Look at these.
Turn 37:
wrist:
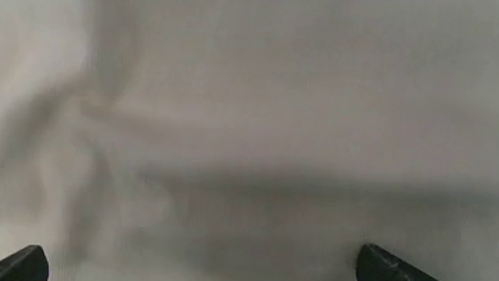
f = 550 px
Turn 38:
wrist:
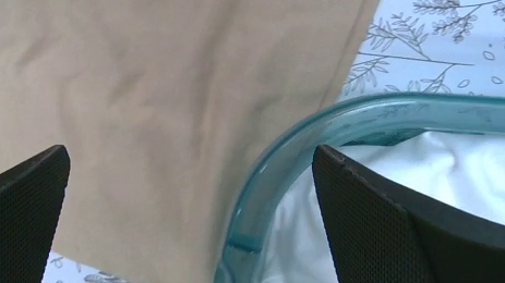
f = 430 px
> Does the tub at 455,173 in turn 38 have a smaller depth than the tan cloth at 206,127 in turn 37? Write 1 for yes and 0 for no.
0
